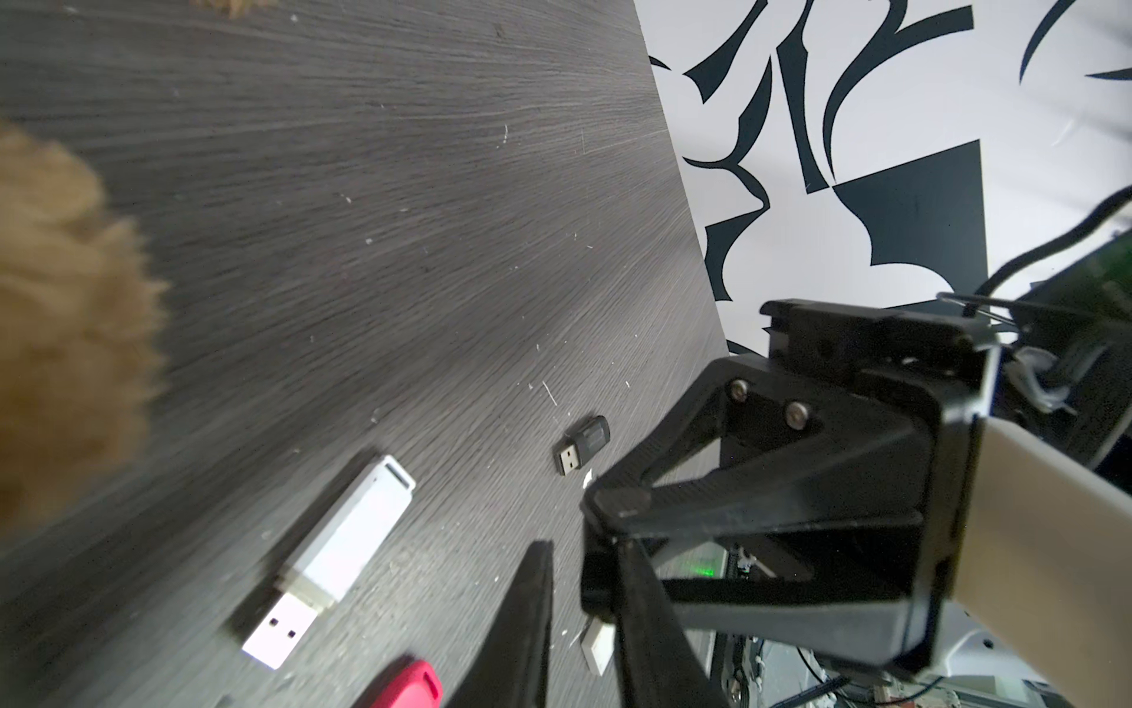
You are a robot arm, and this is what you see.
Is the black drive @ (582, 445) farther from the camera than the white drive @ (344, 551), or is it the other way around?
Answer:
black drive
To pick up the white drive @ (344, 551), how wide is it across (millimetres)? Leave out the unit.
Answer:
19
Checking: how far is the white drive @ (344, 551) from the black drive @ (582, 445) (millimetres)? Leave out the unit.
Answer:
135
